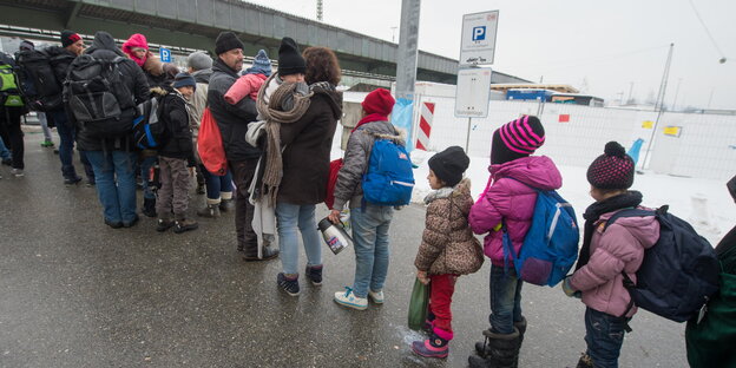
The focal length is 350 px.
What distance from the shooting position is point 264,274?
10.4ft

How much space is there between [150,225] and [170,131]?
1177mm

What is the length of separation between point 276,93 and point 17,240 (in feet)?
11.0

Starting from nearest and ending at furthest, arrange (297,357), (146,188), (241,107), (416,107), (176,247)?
(297,357) → (241,107) → (176,247) → (146,188) → (416,107)

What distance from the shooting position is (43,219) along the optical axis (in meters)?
4.03

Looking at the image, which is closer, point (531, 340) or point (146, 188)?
point (531, 340)

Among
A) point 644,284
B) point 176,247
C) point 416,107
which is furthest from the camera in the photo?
point 416,107

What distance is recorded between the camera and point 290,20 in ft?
92.2

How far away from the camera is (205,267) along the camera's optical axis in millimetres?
3242

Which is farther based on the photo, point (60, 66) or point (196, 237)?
point (60, 66)

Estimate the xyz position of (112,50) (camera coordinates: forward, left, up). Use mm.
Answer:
(3707, 2726, 1429)

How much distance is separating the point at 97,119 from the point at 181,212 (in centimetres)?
121

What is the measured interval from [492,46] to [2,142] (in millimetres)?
8745

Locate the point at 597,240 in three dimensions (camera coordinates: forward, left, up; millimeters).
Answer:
(1847, -1220, -298)

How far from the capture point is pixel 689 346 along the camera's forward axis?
1.71m

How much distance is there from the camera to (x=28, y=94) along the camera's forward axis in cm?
510

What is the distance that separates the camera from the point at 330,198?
271cm

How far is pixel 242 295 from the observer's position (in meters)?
2.84

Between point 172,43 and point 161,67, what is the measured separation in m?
26.3

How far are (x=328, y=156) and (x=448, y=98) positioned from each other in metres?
8.36

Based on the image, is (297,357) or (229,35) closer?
(297,357)

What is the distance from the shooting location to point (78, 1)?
62.2ft

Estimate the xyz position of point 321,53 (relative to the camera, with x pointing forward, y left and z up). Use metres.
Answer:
(2.48, 0.33, 0.93)
